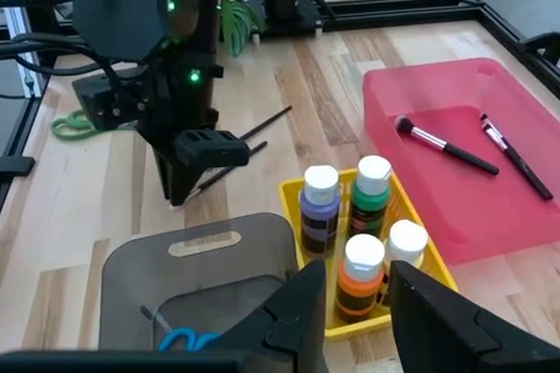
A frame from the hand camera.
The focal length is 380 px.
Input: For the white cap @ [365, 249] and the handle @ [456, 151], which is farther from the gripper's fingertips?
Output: The handle.
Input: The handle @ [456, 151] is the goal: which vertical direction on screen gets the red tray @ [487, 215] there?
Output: Up.
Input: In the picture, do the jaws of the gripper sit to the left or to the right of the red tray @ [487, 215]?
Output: Left.
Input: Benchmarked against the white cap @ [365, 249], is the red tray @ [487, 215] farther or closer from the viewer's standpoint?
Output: Farther.
